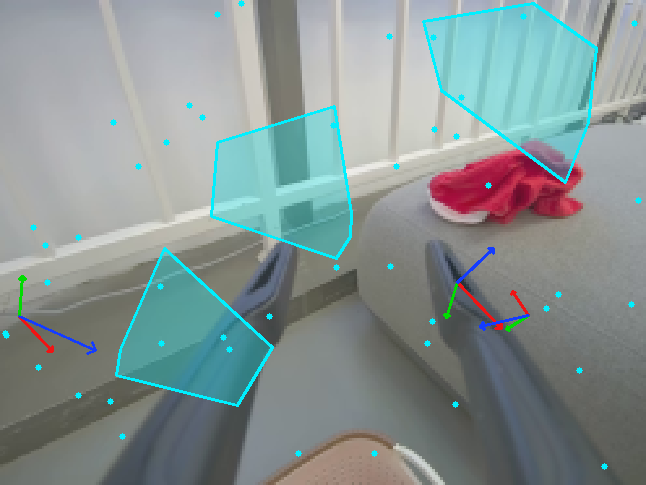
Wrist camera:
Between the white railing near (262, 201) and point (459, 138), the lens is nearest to the white railing near (262, 201).
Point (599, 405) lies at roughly 315 millimeters from the camera.
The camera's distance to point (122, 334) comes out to 678 millimeters.
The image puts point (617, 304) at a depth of 327 millimeters.
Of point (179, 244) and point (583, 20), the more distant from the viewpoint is point (583, 20).
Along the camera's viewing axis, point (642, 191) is 476 millimeters out.
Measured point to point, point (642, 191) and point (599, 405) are 379 millimeters apart.
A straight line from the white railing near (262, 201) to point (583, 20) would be 1392 millimeters long.
